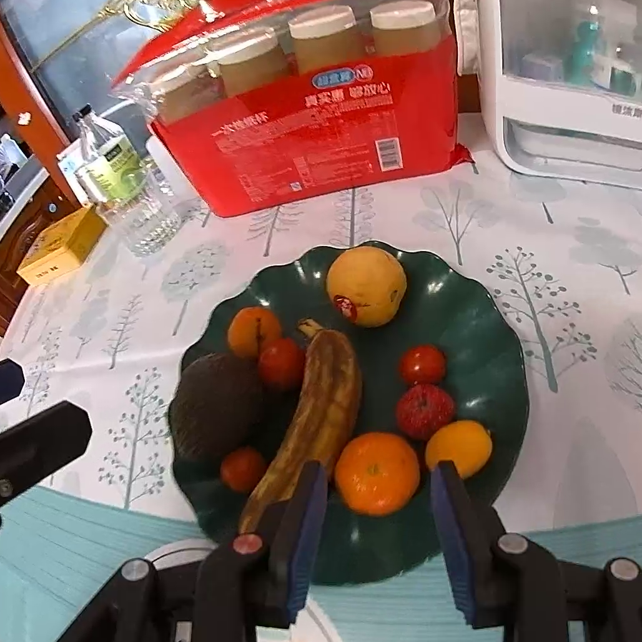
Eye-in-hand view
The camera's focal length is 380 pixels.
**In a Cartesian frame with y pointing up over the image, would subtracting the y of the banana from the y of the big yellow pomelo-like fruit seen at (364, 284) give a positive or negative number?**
Positive.

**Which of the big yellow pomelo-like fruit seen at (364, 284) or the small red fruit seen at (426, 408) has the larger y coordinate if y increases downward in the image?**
The small red fruit.

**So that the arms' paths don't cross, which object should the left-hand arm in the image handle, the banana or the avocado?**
The avocado.

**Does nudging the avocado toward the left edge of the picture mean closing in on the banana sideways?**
No.

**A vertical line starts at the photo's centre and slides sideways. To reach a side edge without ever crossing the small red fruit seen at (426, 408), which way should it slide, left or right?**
Left.

